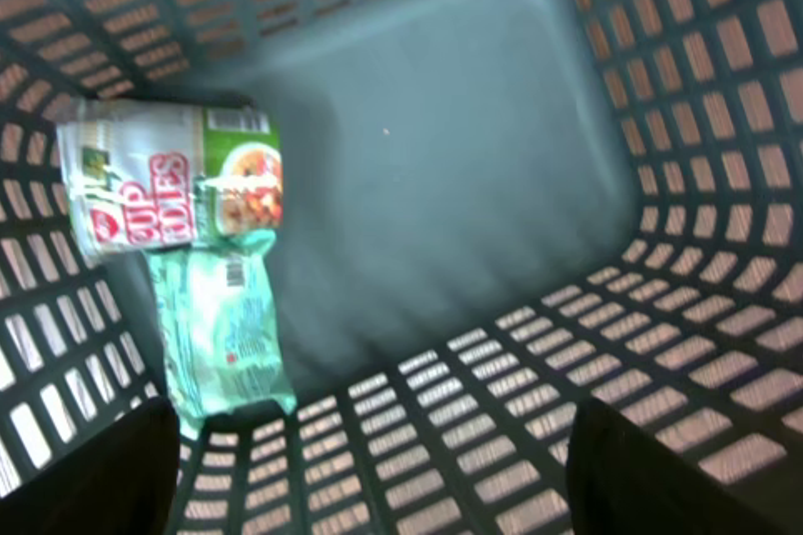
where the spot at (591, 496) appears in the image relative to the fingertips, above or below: Below
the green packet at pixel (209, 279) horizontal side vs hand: Left
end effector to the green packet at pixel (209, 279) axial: 8 in
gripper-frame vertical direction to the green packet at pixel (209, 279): Down
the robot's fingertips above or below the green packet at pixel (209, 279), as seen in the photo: Below
